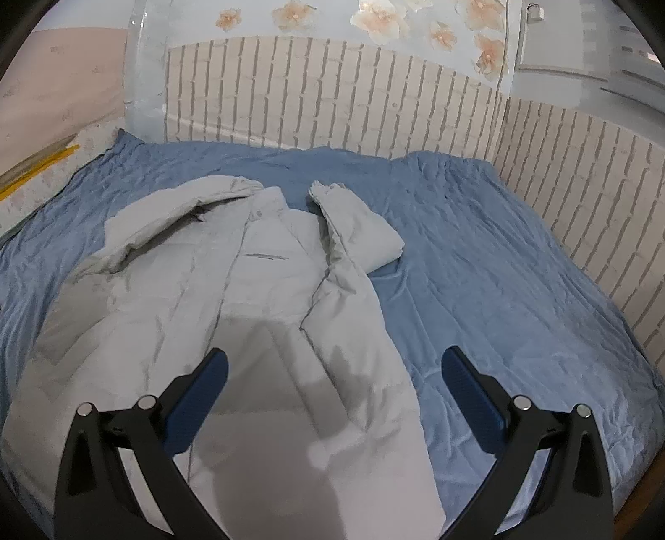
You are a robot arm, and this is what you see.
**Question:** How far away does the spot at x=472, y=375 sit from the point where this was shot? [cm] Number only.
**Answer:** 7.8

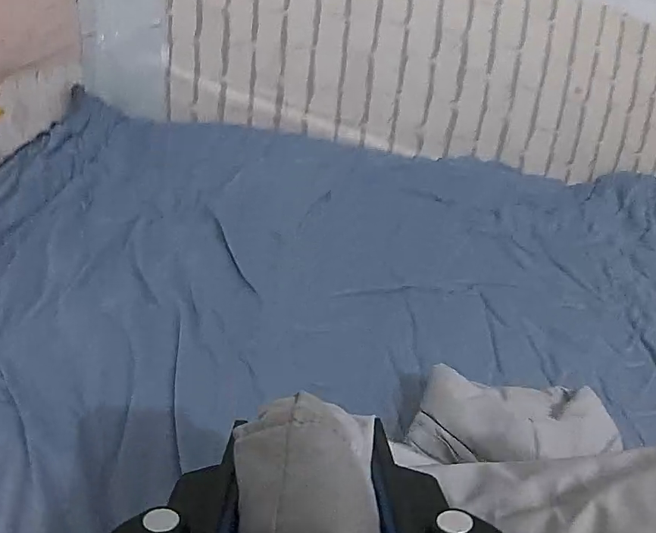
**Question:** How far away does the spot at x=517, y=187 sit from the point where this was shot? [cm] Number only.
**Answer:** 116.7

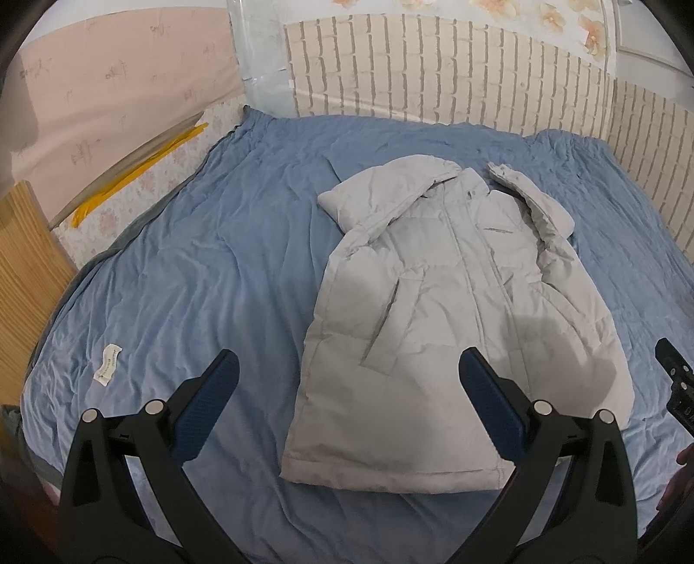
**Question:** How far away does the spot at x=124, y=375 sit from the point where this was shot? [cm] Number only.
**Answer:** 35.1

